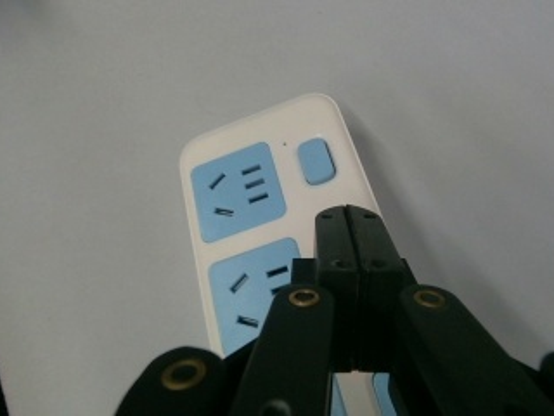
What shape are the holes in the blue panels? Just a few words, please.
Narrow rectangular slots
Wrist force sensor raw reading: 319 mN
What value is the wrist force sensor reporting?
The wrist force sensor reports 319 mN.
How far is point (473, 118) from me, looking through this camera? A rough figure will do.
0.16m
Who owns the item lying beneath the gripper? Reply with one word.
Unknown
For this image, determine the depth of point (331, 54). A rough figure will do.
0.19m
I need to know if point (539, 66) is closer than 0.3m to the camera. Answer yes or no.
Yes
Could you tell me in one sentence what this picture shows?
A dark robot gripper is held over a white power strip with blue socket panels, which lies on a plain grey surface.
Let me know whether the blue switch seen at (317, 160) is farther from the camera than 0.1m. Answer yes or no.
Yes
